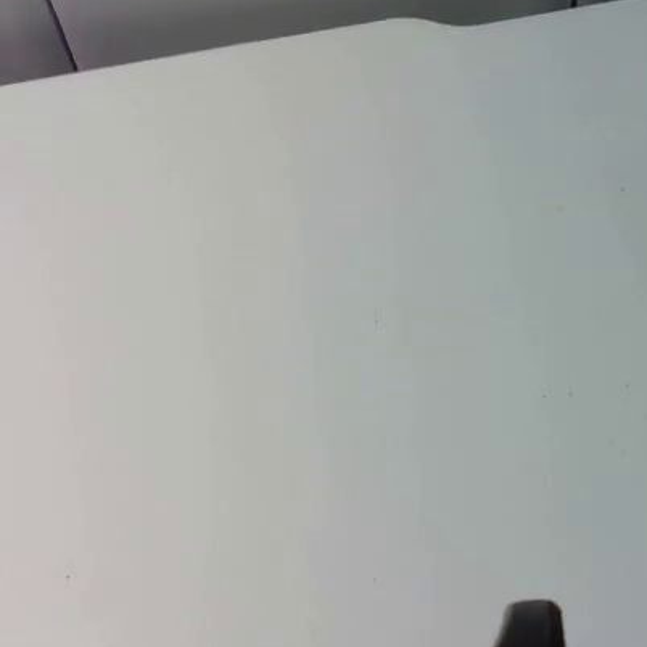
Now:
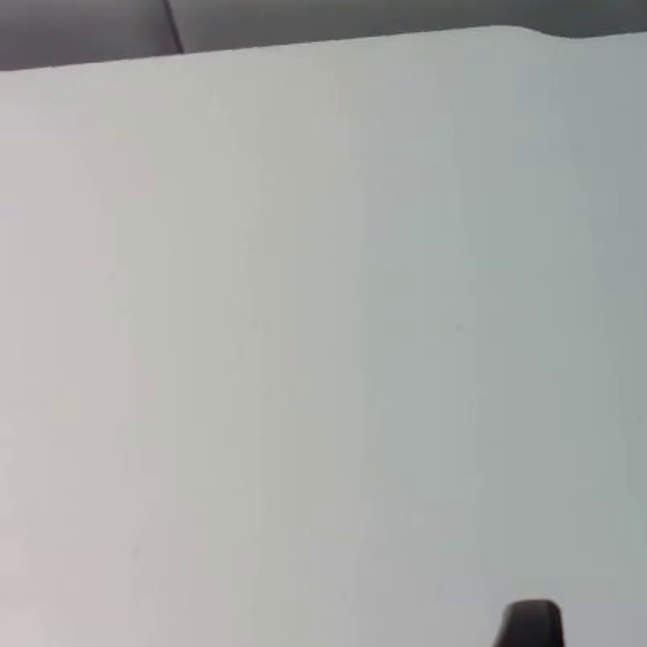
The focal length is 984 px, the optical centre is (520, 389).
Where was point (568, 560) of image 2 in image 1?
[502, 532]
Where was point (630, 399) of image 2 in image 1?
[549, 373]
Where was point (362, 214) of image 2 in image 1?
[273, 216]
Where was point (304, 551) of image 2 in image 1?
[245, 550]
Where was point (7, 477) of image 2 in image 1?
out of view
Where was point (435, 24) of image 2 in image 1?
[330, 21]
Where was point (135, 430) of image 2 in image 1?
[65, 449]
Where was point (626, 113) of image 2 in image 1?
[525, 96]
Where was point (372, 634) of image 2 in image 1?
[318, 622]
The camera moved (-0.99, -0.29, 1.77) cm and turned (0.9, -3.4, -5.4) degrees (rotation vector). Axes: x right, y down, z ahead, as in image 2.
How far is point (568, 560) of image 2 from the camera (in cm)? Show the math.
Same point in image 1: (502, 532)
Lens distortion: small
With the camera's turn undone = (502, 532) rotated by (-0.9, 3.4, 5.4) degrees = (546, 548)
Disparity in x = 546 - 568 = -22 px
Pixels from centre = 546 - 520 = 26 px
Depth = (focal length * move right - pixels from centre * move ahead) / disparity = (984 * (-0.99) - 26 * 1.77) / (-22) = (-974.16 - 46.02) / (-22) = -1020.18 / (-22) = 46.4 cm
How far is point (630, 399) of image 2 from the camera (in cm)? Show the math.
Same point in image 1: (549, 373)
Lens distortion: small
With the camera's turn undone = (549, 373) rotated by (-0.9, 3.4, 5.4) degrees = (608, 394)
Disparity in x = 608 - 630 = -22 px
Pixels from centre = 608 - 520 = 88 px
Depth = (focal length * move right - pixels from centre * move ahead) / disparity = (984 * (-0.99) - 88 * 1.77) / (-22) = (-974.16 - 155.76) / (-22) = -1129.92 / (-22) = 51.4 cm
